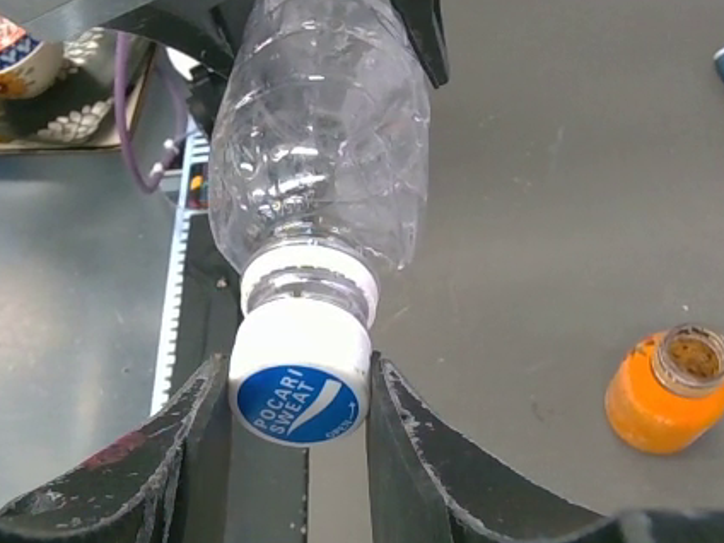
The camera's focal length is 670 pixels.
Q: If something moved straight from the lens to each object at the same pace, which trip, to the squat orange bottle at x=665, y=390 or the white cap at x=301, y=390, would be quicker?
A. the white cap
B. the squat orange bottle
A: A. the white cap
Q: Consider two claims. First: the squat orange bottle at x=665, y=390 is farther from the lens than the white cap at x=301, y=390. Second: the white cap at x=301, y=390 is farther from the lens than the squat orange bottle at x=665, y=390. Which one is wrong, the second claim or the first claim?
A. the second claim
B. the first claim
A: A. the second claim
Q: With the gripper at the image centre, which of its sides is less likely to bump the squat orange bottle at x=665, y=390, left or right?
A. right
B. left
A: B. left
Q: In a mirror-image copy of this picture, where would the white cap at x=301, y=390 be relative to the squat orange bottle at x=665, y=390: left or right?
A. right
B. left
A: A. right
